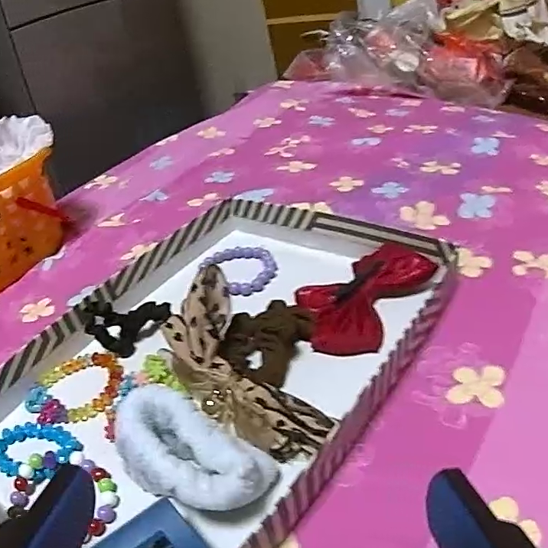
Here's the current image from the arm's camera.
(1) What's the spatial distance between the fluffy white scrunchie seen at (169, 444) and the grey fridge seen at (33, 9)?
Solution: Around 1200 millimetres.
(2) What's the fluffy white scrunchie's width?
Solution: Around 44 millimetres.
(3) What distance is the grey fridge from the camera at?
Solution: Around 852 millimetres.
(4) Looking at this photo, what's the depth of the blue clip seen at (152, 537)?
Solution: Around 200 millimetres.
